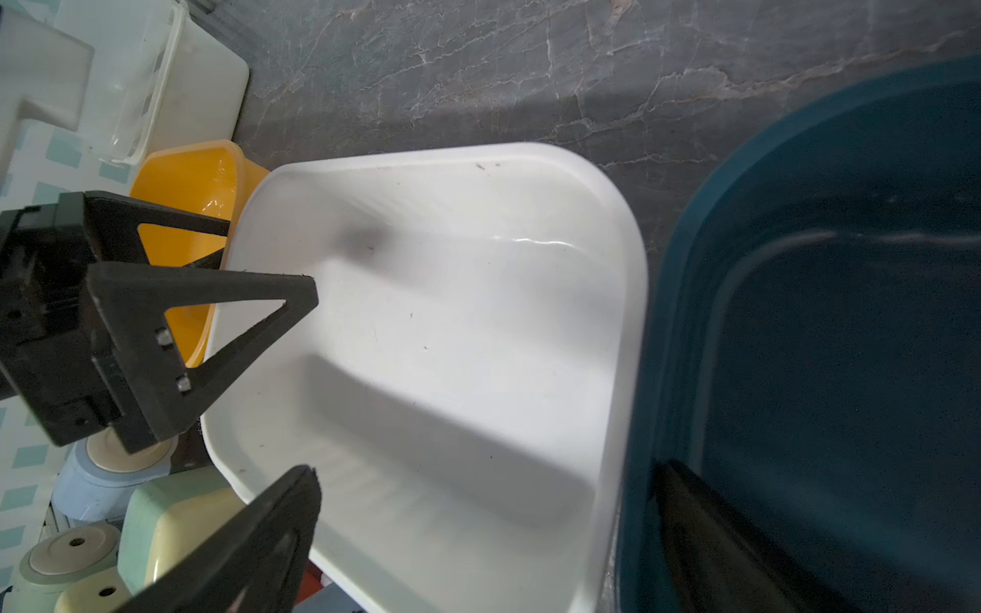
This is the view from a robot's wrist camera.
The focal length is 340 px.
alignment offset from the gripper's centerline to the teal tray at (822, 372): 11.6 centimeters to the right; 1.3 centimeters up
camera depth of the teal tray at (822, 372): 11.8 centimeters
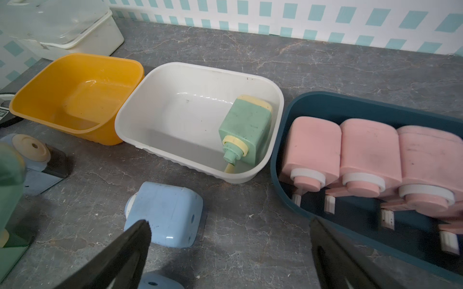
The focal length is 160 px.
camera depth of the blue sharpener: 16.3 centimeters
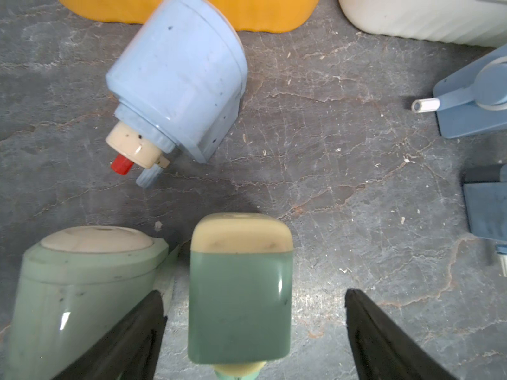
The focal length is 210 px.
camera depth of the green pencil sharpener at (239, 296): 10.2 centimeters
